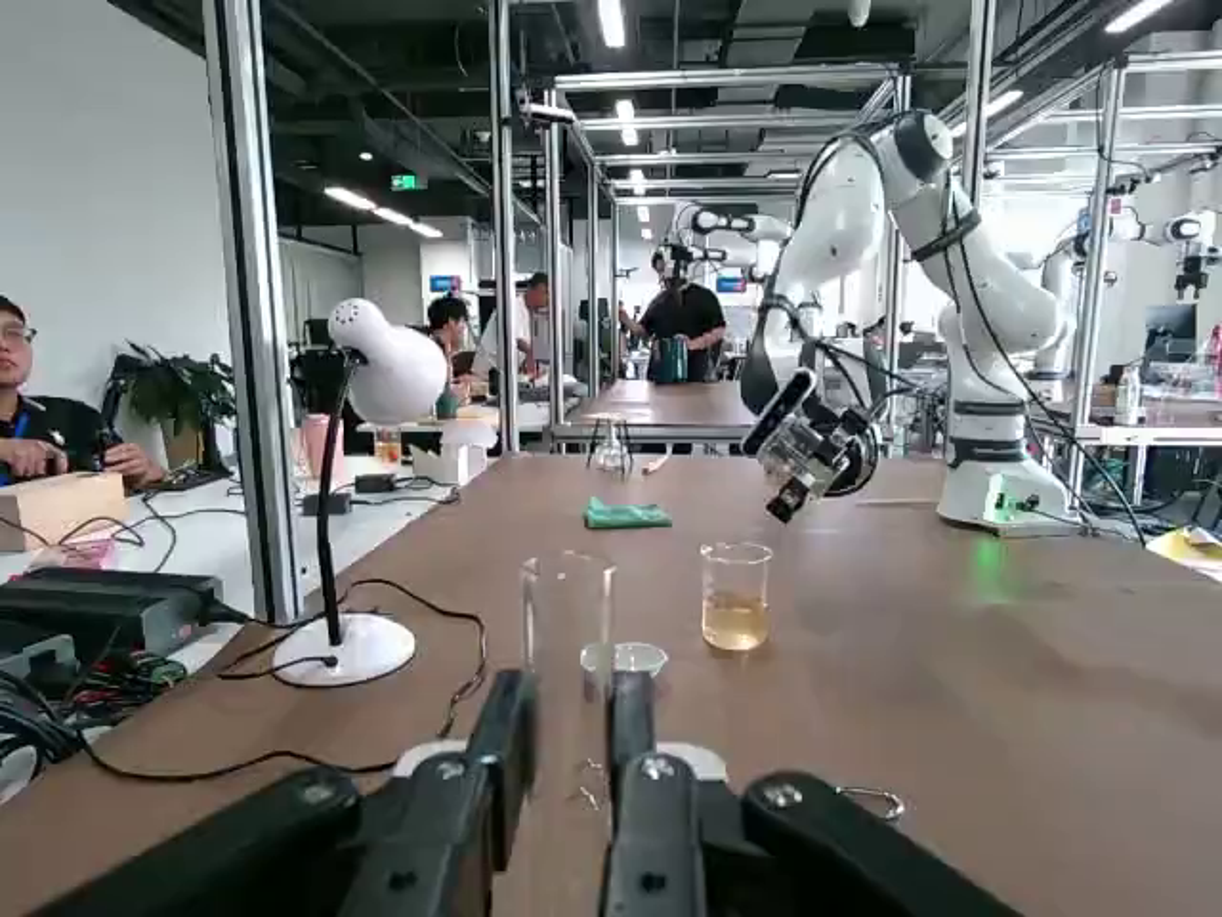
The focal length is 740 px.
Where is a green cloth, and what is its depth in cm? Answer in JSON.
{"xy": [600, 516], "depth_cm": 128.5}
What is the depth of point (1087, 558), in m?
1.06
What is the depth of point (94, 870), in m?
0.46
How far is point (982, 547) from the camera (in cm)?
112.2
